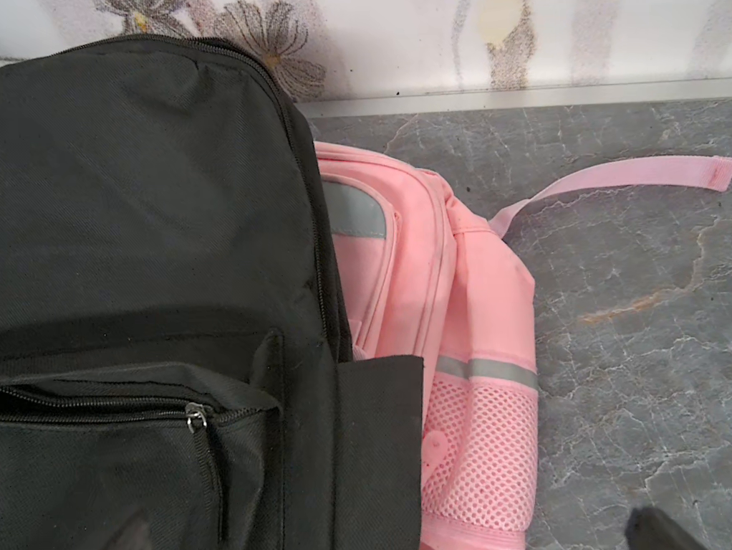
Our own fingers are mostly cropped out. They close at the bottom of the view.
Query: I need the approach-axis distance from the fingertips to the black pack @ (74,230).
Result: 194 millimeters
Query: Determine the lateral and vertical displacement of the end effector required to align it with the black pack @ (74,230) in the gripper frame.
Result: left by 182 millimeters, then down by 22 millimeters
